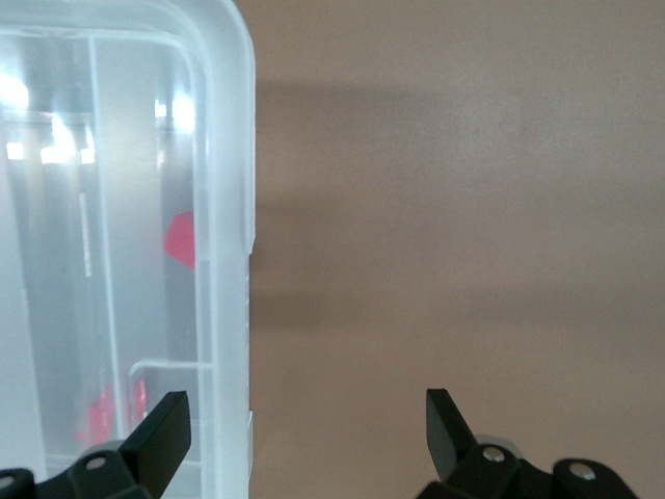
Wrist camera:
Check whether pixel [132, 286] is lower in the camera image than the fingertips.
No.

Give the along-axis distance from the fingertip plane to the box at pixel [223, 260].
Projected onto the approach axis, the distance from the fingertips to the box at pixel [223, 260] comes to 0.6 in.

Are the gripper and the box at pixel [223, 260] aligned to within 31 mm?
no

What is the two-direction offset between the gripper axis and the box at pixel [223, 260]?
To center the box at pixel [223, 260] on the tool axis, the gripper moves 1.4 in left and 2.1 in up.

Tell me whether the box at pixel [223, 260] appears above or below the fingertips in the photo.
The box at pixel [223, 260] appears above the fingertips in the photo.

